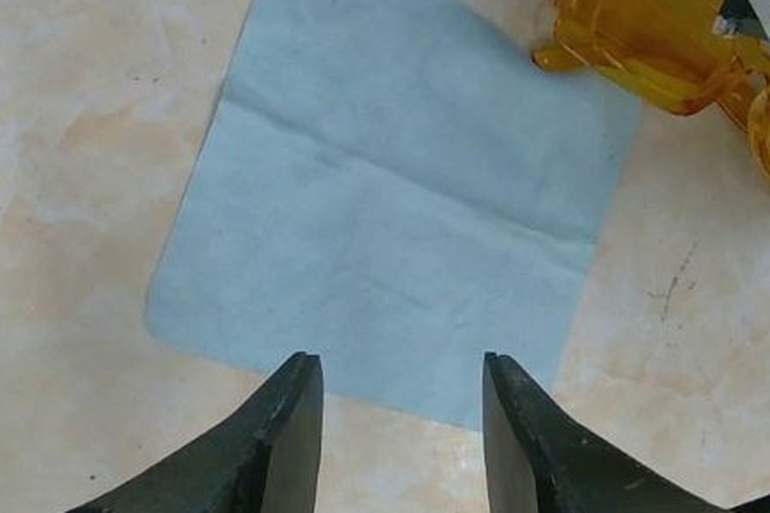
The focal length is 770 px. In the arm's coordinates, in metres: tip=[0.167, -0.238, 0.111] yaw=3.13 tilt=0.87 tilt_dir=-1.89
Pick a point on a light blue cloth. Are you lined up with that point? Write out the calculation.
Light blue cloth: pixel (380, 247)
Spot straight below the gripper: (294, 321)
Gap right in the image ≈ 0.029 m
Gap up in the image ≈ 0.023 m
Image right, in the arm's axes = (cos(yaw), sin(yaw)) = (cos(3.13), sin(3.13)) = (-1.000, 0.012)
Image up, in the arm's axes = (-sin(yaw), cos(yaw)) = (-0.012, -1.000)
Move = gap right · image right + gap up · image up = 0.029 · (-1.000, 0.012) + 0.023 · (-0.012, -1.000) = (-0.029, -0.023) m
Target = tip + move = (0.167, -0.238) + (-0.029, -0.023) = (0.138, -0.261) m
Length of the move = √((-0.029)² + (-0.023)²) = 0.037 m
Lined up (within 0.02 m)? 0.037 ≥ 0.02, so no
